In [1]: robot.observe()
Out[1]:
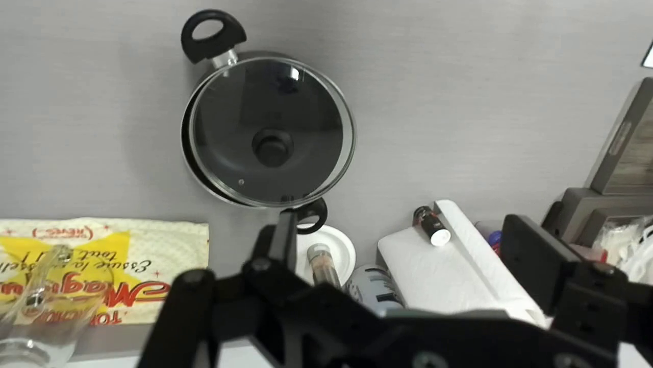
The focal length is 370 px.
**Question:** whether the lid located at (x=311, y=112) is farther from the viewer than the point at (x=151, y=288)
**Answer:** no

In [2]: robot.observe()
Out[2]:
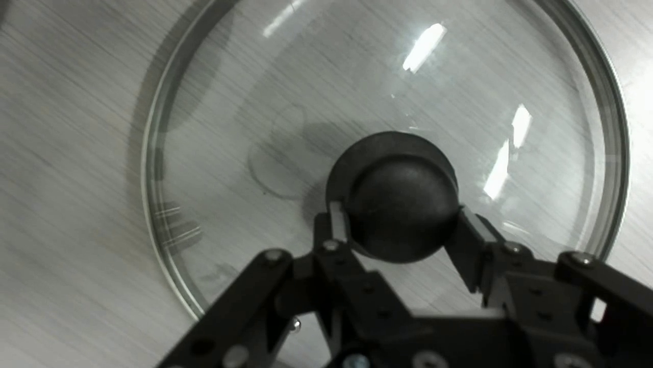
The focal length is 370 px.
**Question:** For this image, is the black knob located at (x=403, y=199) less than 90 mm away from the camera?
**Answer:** no

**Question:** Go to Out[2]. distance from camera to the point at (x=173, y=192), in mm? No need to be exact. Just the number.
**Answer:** 209

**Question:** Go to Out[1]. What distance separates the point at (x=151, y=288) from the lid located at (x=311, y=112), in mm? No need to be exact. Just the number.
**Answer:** 532

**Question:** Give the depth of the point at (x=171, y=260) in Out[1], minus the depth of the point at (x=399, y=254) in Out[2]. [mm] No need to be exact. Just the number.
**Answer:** 618

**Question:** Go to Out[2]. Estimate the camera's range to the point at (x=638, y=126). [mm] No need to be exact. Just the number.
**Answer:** 206

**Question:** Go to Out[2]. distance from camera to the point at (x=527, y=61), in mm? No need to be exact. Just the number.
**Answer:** 198

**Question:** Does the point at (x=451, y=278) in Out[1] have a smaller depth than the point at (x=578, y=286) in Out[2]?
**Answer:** no

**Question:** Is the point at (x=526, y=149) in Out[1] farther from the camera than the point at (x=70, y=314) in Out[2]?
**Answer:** yes

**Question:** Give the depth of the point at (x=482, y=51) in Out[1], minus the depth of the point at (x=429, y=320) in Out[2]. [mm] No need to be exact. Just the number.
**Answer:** 572

